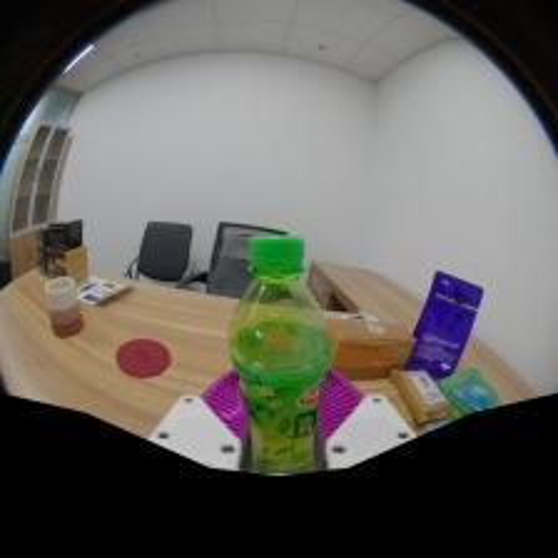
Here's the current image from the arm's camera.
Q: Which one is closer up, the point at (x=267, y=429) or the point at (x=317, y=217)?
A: the point at (x=267, y=429)
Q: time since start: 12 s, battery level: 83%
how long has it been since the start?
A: it's been 12 seconds since the start.
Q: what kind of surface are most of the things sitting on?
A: a light wooden desk
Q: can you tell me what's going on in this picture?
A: a gripper with purple fingers is at a bottle of green drink over a wooden desk, with a cup, a round red mat, some packages and office chairs around.
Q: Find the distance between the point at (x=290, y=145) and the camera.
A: 1.34 meters
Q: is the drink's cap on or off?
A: it's on
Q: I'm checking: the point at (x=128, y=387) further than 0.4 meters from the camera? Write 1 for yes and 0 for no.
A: 0
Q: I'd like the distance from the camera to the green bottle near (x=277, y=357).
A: 0.09 meters
